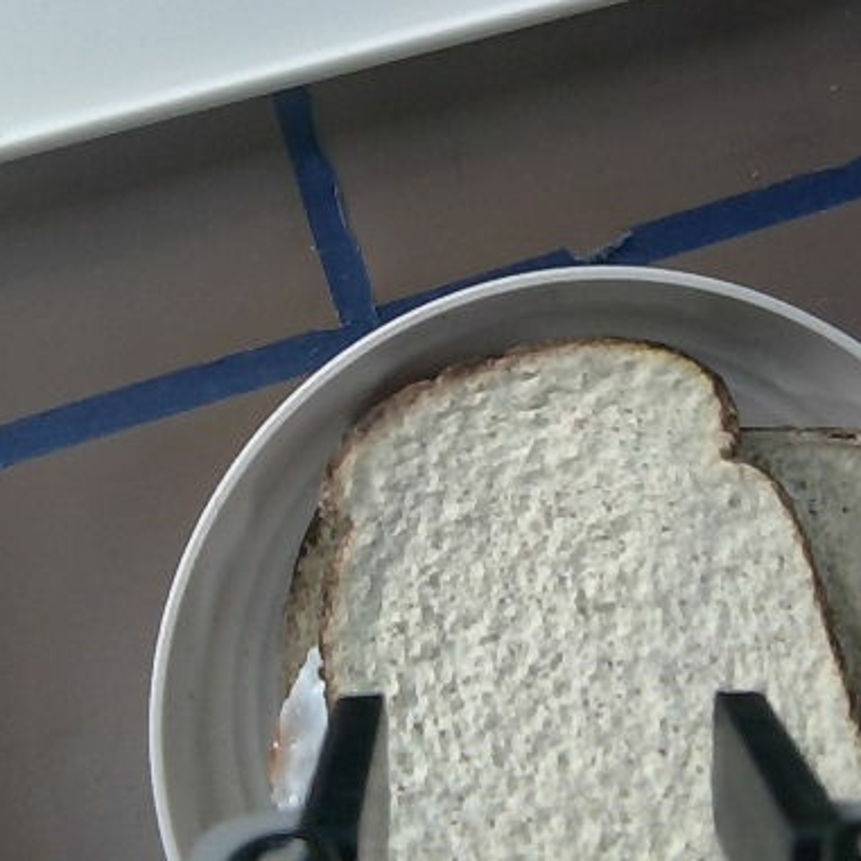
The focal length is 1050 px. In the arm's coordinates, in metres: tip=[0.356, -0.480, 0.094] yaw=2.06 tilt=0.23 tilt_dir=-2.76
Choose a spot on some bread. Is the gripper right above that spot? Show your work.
Bread: pixel (579, 597)
Where the gripper would land: (526, 693)
Gap right in the image: about 0.011 m
Gap up in the image: about 0.018 m
Image right, in the arm's axes = (cos(yaw), sin(yaw)) = (cos(2.06), sin(2.06)) = (-0.470, 0.883)
Image up, in the arm's axes = (-sin(yaw), cos(yaw)) = (-0.883, -0.470)
Move = gap right * image right + gap up * image up = 0.011 * (-0.470, 0.883) + 0.018 * (-0.883, -0.470) = (-0.021, 0.001) m
New position = tip + move = (0.356, -0.480) + (-0.021, 0.001) = (0.335, -0.479) m
Length of the move = sqrt((-0.021)^2 + 0.001^2) = 0.021 m
Lined up (within 0.02 m)? 0.021 >= 0.02, so no
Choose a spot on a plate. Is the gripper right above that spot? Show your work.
Plate: pixel (231, 624)
Where the gripper would land: (526, 693)
Gap right in the image: about -0.064 m
Gap up in the image: about 0.011 m
Image right, in the arm's axes = (cos(yaw), sin(yaw)) = (cos(2.06), sin(2.06)) = (-0.470, 0.883)
Image up, in the arm's axes = (-sin(yaw), cos(yaw)) = (-0.883, -0.470)
Move = gap right * image right + gap up * image up = -0.064 * (-0.470, 0.883) + 0.011 * (-0.883, -0.470) = (0.020, -0.062) m
New position = tip + move = (0.356, -0.480) + (0.020, -0.062) = (0.376, -0.542) m
Length of the move = sqrt(0.020^2 + (-0.062)^2) = 0.065 m
Lined up (within 0.02 m)? 0.065 >= 0.02, so no
